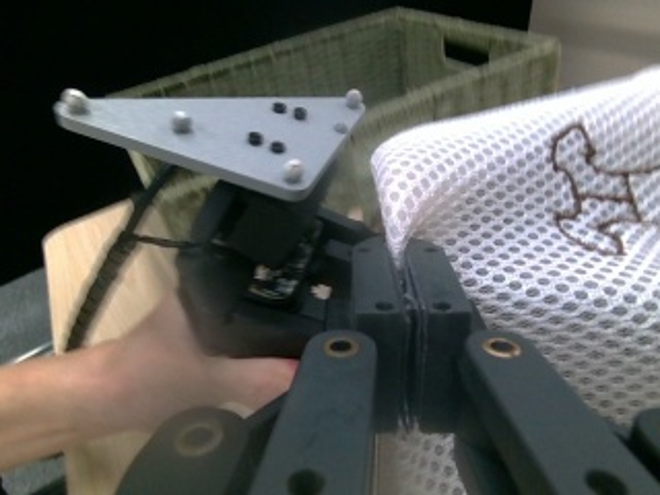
Pixel column 248, row 337 vs pixel column 333, row 234: is the first one nearer the camera? Answer in JSON.
Answer: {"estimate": true}
Checking: how far is pixel column 333, row 234 from pixel column 248, row 337? Measure in millimeters. Answer in JSON.
Answer: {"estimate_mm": 66}
how far away is pixel column 331, row 236 from the camera in this shot
Measure in millimeters. Answer in JSON.
Answer: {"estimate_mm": 206}
Need to know the nearer one: pixel column 232, row 250 or pixel column 405, row 298. Answer in JSON.
Answer: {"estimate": "pixel column 405, row 298"}
Please report the distance between the lens and pixel column 436, row 279. Measure in millimeters. Answer in JSON.
Answer: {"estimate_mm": 90}
Checking: how far is pixel column 374, row 314 from my camera right now? Measure in millimeters. Answer in JSON.
Answer: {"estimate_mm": 80}
